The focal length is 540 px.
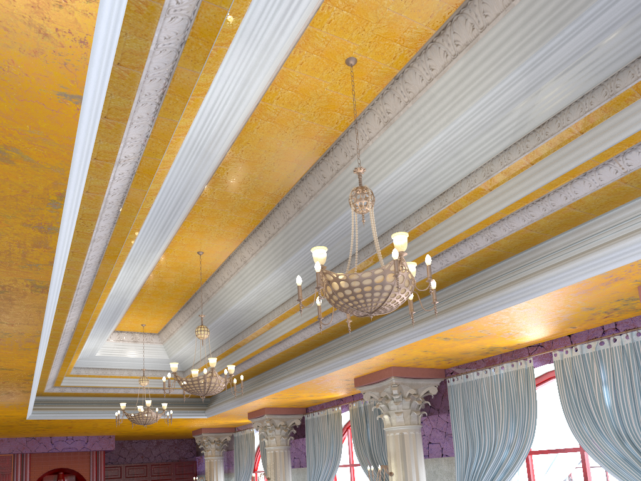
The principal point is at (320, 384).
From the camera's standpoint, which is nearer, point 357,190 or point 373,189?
point 357,190

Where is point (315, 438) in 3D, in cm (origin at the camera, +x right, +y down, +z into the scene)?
(-11, 121, 1200)

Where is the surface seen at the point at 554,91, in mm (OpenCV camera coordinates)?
(1692, -2114, 3870)

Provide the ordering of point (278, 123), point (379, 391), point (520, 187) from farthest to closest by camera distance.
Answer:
point (379, 391), point (278, 123), point (520, 187)

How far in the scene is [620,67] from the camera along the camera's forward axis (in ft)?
11.6

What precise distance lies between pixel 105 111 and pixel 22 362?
14.1 feet

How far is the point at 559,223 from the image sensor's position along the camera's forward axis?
15.6ft

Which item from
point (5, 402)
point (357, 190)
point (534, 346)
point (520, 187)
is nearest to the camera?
point (357, 190)

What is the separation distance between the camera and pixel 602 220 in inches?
184

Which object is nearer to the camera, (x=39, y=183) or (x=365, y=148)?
(x=39, y=183)

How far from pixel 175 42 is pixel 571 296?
4.02m

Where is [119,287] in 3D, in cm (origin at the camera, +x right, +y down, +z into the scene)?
(-277, -135, 740)

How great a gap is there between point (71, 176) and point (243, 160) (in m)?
3.18

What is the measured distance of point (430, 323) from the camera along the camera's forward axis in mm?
6155

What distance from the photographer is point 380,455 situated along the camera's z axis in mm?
9846

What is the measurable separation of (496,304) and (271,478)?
8.12 meters

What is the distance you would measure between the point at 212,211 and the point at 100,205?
8.76 ft

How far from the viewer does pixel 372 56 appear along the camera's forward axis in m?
4.20

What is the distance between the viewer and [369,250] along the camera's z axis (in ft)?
19.9

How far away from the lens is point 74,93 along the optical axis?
2032 millimetres

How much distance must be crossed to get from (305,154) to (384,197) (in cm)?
91

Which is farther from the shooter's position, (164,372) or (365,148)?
(164,372)

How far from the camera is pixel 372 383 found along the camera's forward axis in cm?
863
